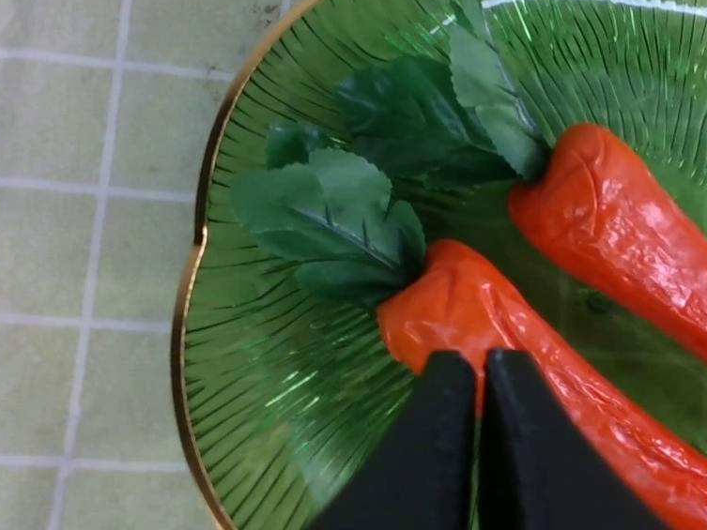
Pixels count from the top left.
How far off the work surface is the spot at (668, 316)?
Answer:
Approx. 0.028 m
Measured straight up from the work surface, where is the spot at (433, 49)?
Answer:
Approx. 0.015 m
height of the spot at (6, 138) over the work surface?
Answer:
Approx. 0.000 m
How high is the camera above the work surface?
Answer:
Approx. 0.261 m
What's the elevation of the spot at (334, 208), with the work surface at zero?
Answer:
Approx. 0.040 m
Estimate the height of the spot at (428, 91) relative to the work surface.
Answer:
Approx. 0.023 m
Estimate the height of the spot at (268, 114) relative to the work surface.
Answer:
Approx. 0.030 m
